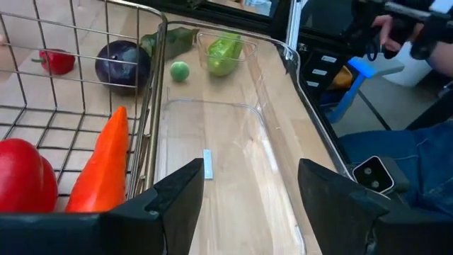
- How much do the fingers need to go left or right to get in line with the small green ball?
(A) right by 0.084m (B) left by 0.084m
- (B)
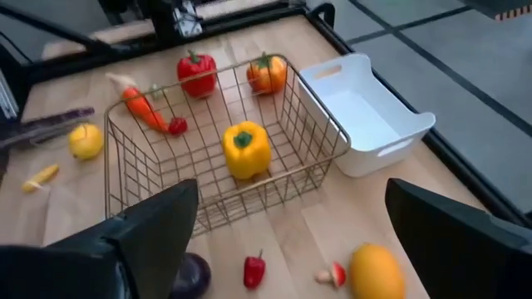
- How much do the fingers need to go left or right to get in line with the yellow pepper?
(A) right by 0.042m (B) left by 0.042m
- (B)
